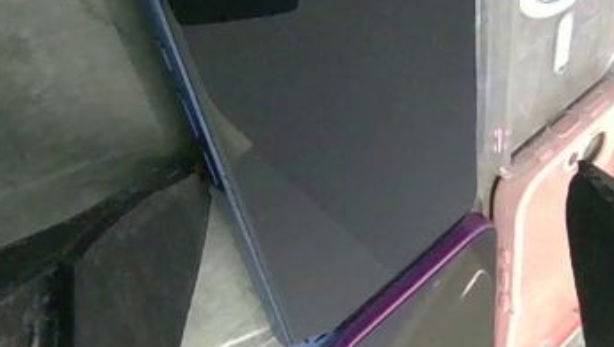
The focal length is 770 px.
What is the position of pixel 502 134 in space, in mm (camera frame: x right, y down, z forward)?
(61, -12, 233)

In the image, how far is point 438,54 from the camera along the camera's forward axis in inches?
6.94

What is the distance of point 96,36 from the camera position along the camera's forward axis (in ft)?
0.414

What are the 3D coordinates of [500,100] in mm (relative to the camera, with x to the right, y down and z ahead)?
(58, -21, 222)

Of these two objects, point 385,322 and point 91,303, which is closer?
point 91,303

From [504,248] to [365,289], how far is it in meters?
0.073

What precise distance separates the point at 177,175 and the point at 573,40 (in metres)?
0.149

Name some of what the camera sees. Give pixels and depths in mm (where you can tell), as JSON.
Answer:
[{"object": "blue phone", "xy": [321, 6], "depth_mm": 142}, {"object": "pink case", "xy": [563, 237]}]

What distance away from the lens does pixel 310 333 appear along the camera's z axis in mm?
206

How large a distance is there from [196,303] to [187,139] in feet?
0.150

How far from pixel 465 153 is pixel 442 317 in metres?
0.066

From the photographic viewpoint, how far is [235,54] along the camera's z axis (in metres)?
0.135

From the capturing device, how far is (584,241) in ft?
0.422

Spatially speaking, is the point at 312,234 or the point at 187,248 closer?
the point at 187,248

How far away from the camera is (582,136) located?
25.5cm

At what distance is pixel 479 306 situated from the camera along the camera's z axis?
10.68 inches

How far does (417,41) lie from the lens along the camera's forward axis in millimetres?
168

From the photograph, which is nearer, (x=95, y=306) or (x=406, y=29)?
(x=95, y=306)
